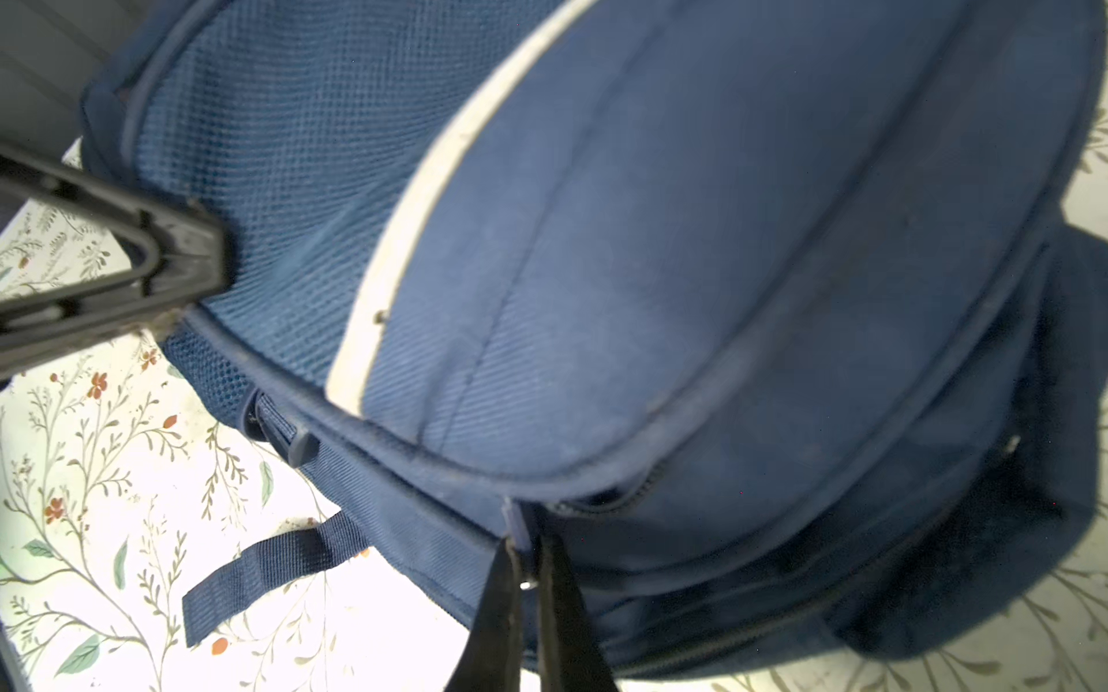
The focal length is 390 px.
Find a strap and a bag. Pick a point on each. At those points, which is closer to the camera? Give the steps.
Strap: pixel (290, 556), depth ~ 19.7 cm
Bag: pixel (667, 292), depth ~ 6.5 cm
Compare the depths: 6.5 < 19.7
Answer: bag
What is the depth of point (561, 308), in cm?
6.9
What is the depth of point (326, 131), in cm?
9.4
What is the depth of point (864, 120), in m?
0.064
